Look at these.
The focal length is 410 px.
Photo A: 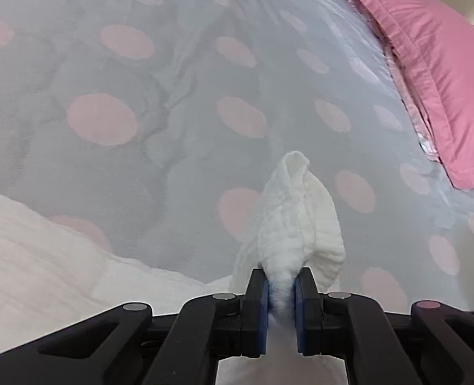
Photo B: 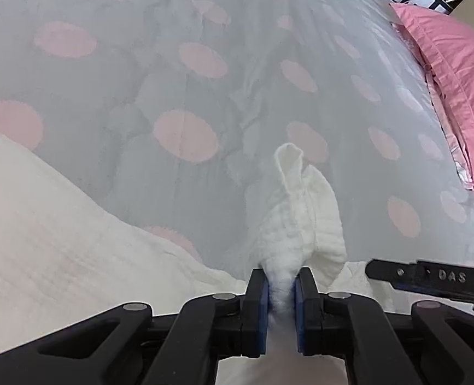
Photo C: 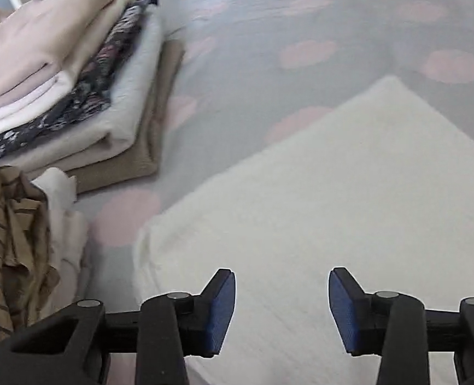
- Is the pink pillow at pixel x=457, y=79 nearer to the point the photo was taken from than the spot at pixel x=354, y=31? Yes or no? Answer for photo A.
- yes
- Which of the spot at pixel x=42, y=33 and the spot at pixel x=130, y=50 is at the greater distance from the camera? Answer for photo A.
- the spot at pixel x=130, y=50
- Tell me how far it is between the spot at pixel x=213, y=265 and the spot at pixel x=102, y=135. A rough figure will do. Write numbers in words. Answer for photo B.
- fifteen centimetres
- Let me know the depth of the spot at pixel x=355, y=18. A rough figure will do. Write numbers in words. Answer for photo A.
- one hundred six centimetres
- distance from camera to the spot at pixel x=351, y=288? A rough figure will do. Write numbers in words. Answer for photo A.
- forty-one centimetres
